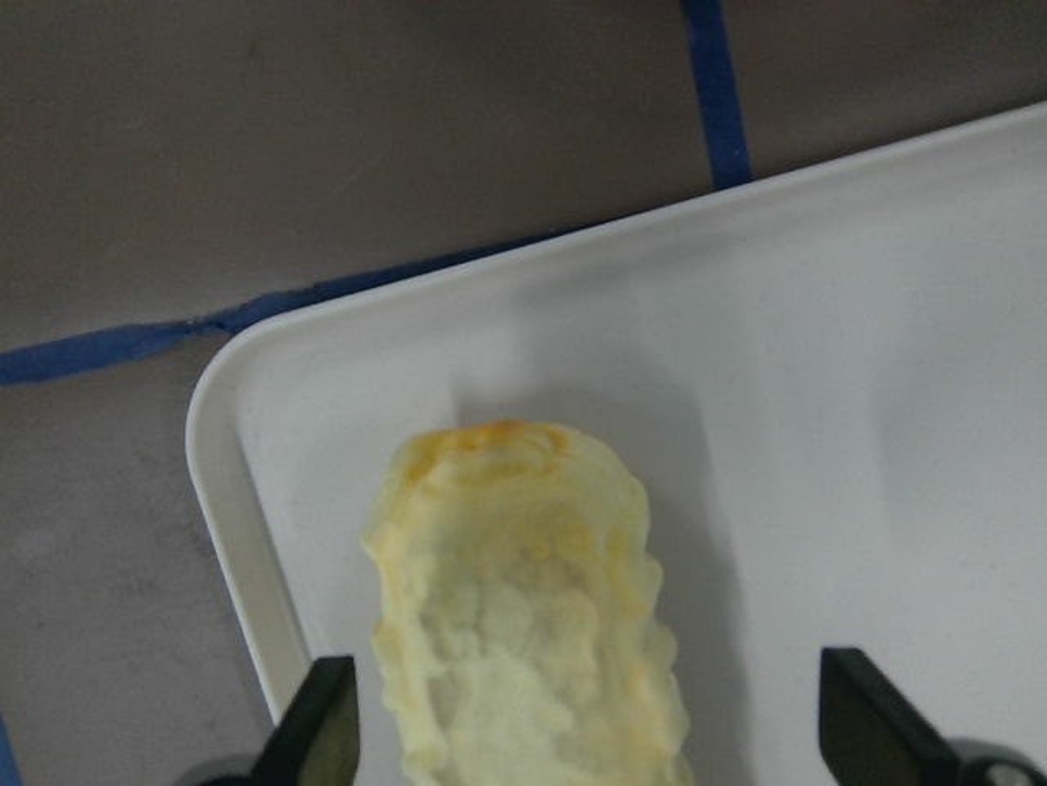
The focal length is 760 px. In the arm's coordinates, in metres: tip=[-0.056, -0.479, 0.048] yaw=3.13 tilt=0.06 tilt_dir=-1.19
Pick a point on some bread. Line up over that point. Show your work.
Bread: at (525, 654)
Going straight down, the gripper lands at: (581, 657)
Offset right in the picture ≈ -0.012 m
Offset up in the picture ≈ 0.000 m
Picture right, in the arm's axes = (cos(yaw), sin(yaw)) = (cos(3.13), sin(3.13)) = (-1.000, 0.012)
Picture up, in the arm's axes = (-sin(yaw), cos(yaw)) = (-0.012, -1.000)
Move = offset right × picture right + offset up × picture up = -0.012 × (-1.000, 0.012) + 0.000 × (-0.012, -1.000) = (0.012, 0.000) m
New position = tip + move = (-0.056, -0.479) + (0.012, 0.000) = (-0.044, -0.479) m
Length of the move = √(0.012² + 0.000²) = 0.012 m
Lined up already (within 0.02 m)? 0.012 < 0.02, so yes
